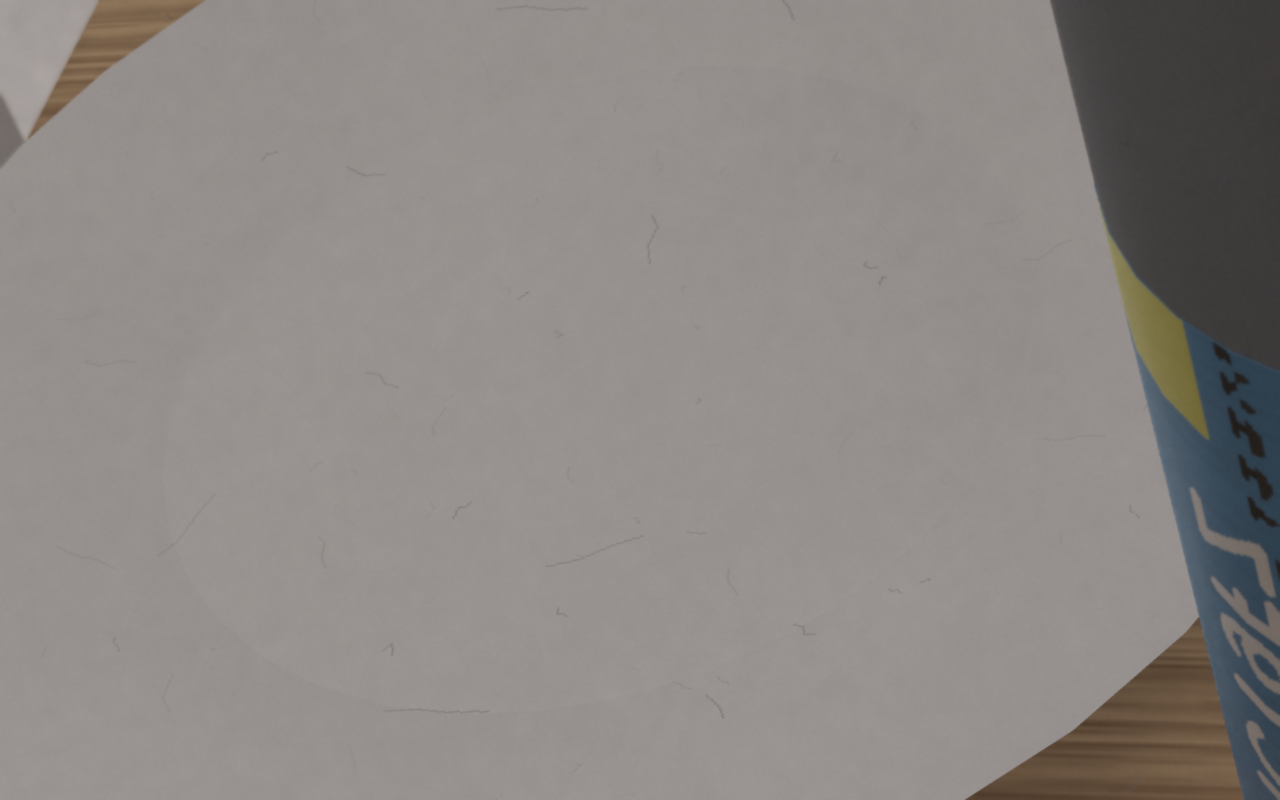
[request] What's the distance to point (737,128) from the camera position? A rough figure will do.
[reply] 26 in
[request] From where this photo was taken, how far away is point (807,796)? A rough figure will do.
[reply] 21 in
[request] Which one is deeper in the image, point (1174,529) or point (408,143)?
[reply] point (408,143)
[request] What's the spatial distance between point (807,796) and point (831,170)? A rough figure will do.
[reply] 6 in
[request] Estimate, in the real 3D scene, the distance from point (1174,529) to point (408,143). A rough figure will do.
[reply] 7 in
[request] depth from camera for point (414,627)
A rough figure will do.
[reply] 23 in
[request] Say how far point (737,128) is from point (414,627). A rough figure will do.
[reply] 5 in
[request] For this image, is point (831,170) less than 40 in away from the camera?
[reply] yes
